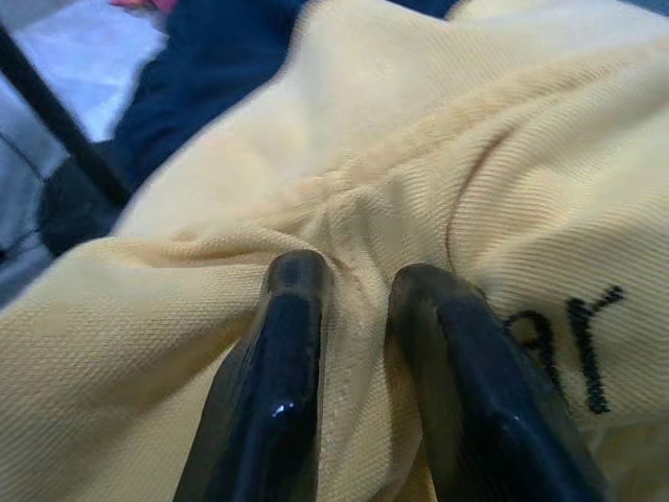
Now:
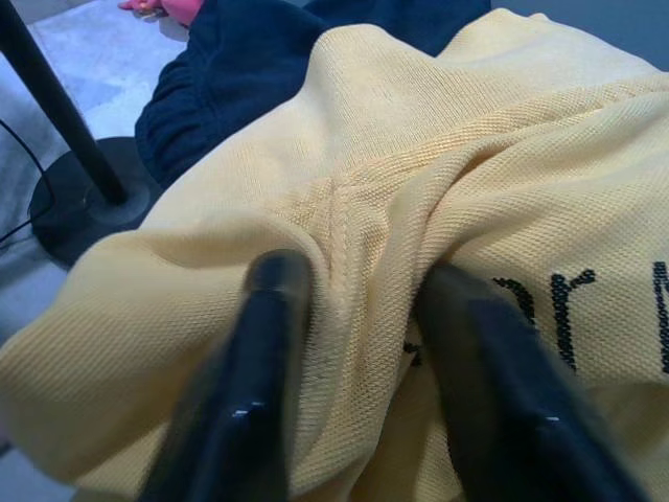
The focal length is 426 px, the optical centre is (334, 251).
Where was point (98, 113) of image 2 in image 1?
[97, 114]
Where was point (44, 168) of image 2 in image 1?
[46, 176]
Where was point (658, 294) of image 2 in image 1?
out of view
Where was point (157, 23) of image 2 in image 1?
[147, 17]
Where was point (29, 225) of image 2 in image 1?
[37, 233]
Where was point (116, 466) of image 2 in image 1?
out of view
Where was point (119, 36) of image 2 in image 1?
[111, 33]
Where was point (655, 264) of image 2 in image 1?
out of view
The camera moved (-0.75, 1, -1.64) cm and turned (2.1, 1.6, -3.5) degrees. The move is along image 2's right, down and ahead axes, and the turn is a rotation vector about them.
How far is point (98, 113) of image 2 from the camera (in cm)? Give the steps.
Match in image 1: (97, 114)
Lens distortion: small
Without the rotation = (97, 114) rotated by (-2.1, -1.6, 3.5) degrees = (93, 114)
Disparity in x = 93 - 98 = -5 px, too small to triangulate
Depth: about 93.5 cm
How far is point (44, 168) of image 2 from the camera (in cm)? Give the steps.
Match in image 1: (46, 176)
Lens distortion: small
Without the rotation = (46, 176) rotated by (-2.1, -1.6, 3.5) degrees = (35, 173)
Disparity in x = 35 - 44 = -9 px, too small to triangulate
Depth: about 85.4 cm
